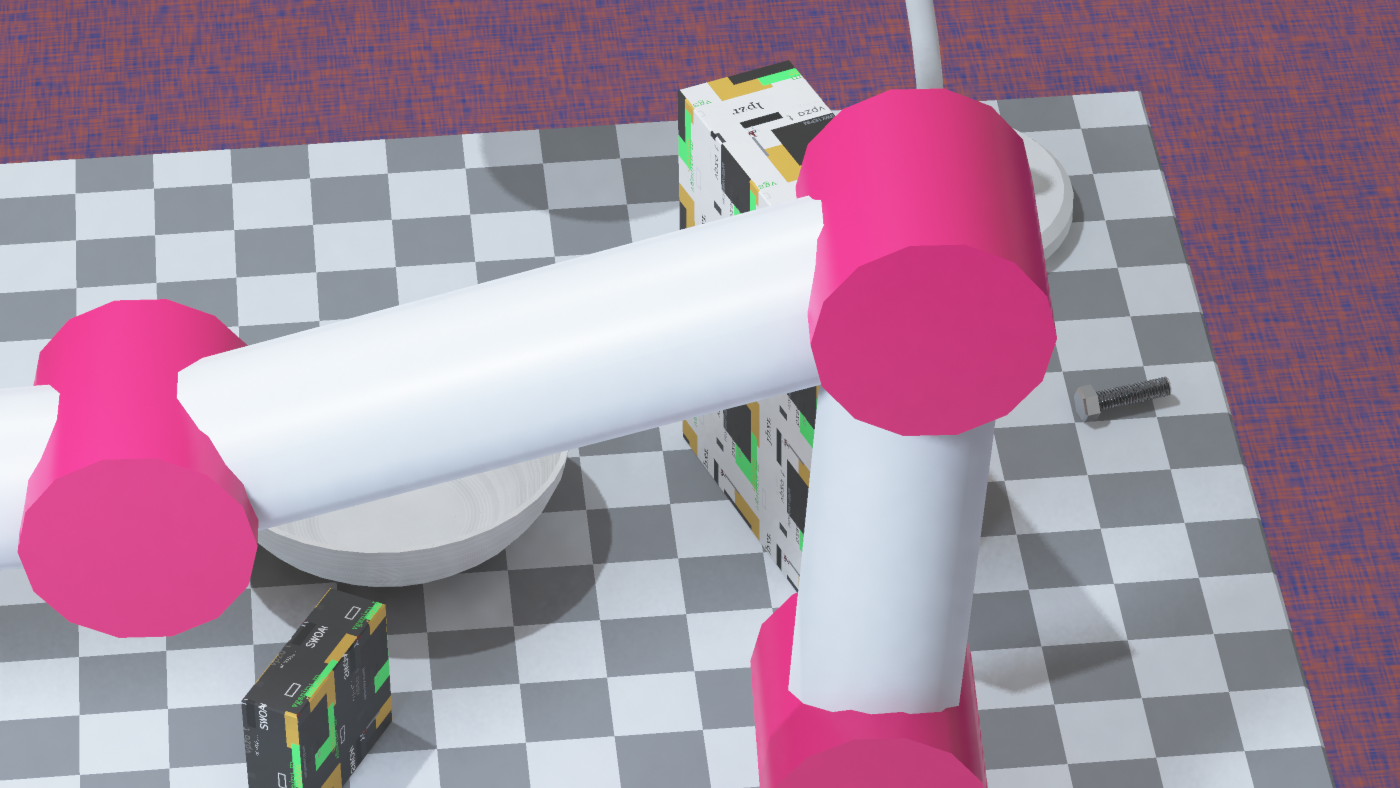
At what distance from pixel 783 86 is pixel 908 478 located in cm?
39.1

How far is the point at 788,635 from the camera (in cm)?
224.7

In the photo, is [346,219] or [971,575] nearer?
[971,575]

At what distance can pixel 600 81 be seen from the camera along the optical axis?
4.202m

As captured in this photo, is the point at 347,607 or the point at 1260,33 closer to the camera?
the point at 347,607

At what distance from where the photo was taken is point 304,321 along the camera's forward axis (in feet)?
8.731

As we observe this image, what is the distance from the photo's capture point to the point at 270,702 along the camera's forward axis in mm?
2329

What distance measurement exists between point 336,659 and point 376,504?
7.93 inches

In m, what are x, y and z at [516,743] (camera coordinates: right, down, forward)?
(-0.084, 0.160, 2.413)

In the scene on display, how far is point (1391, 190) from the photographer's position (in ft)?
13.378

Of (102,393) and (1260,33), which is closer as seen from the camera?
(102,393)

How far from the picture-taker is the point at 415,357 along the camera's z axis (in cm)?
209.7

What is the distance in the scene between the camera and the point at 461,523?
2530 mm

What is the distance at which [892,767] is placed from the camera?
2187 millimetres

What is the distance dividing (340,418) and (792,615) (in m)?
0.252

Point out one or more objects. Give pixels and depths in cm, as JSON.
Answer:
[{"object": "bolt", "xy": [1117, 396], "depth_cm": 259.0}]

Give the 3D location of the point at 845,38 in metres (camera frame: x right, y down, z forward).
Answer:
(0.117, -0.286, 4.245)

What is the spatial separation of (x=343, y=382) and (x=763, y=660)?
257mm
